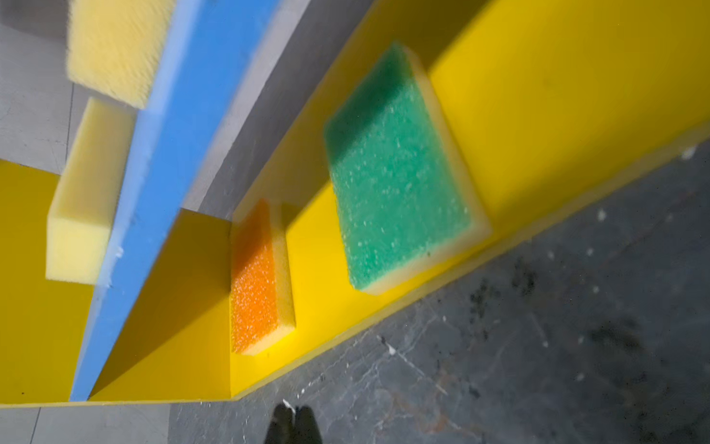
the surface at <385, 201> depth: 16.9 centimeters
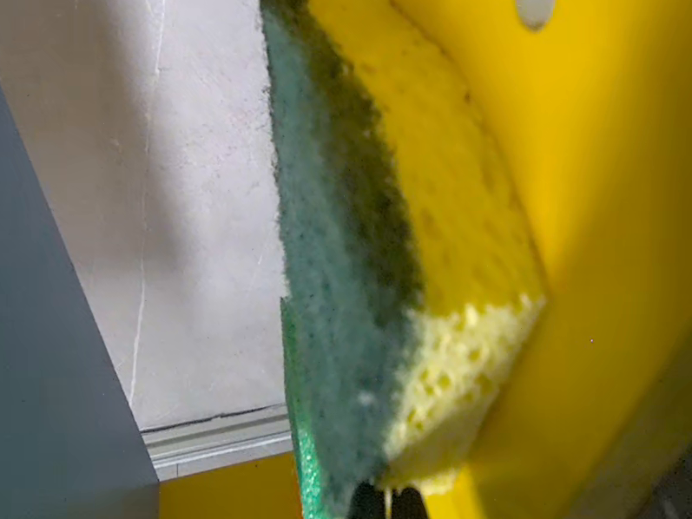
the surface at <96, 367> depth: 34.2 centimeters
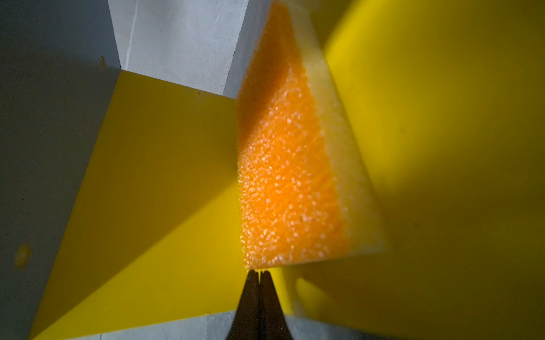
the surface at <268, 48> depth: 9.8 centimeters
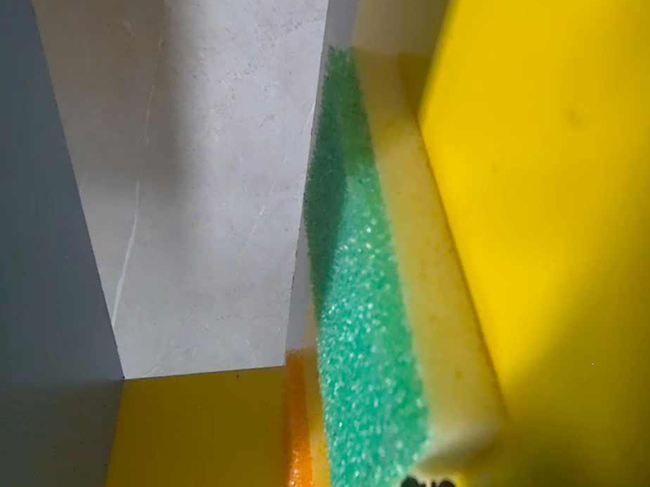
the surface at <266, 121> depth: 44.7 centimeters
